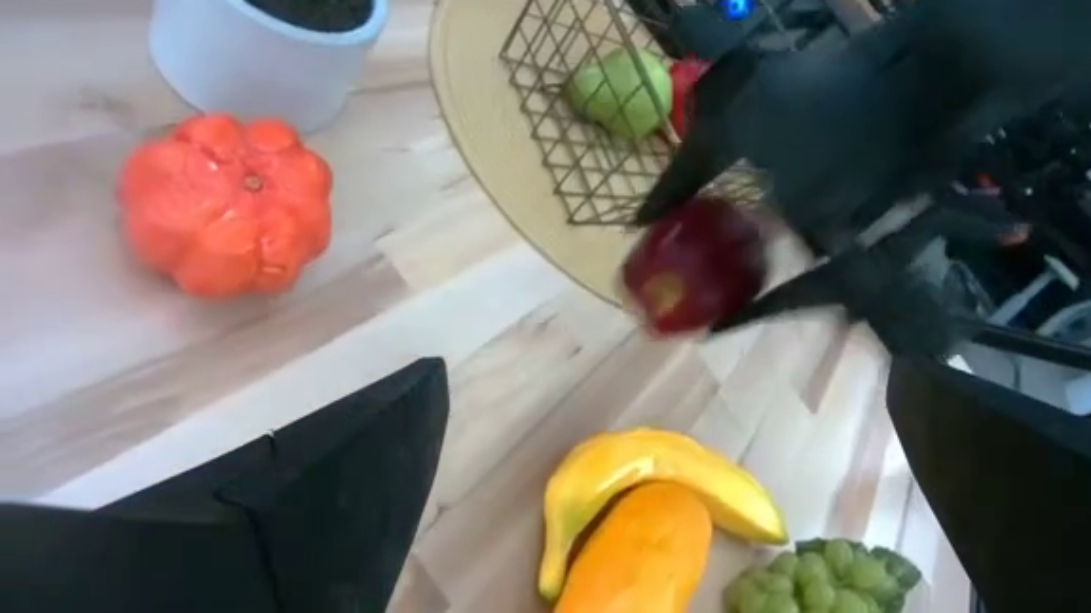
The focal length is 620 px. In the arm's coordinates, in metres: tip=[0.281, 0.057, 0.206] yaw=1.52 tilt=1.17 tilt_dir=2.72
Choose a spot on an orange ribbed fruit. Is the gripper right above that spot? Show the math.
Orange ribbed fruit: at (230, 200)
Going straight down, the gripper lands at: (281, 592)
Offset right in the image ~ -0.078 m
Offset up in the image ~ 0.118 m
Image right, in the arm's axes = (cos(yaw), sin(yaw)) = (cos(1.52), sin(1.52)) = (0.051, 0.999)
Image up, in the arm's axes = (-sin(yaw), cos(yaw)) = (-0.999, 0.051)
Move = offset right * image right + offset up * image up = -0.078 * (0.051, 0.999) + 0.118 * (-0.999, 0.051) = (-0.122, -0.072) m
New position = tip + move = (0.281, 0.057) + (-0.122, -0.072) = (0.159, -0.015) m
Length of the move = sqrt((-0.122)**2 + (-0.072)**2) = 0.142 m
Lined up (within 0.02 m)? 0.142 >= 0.02, so no
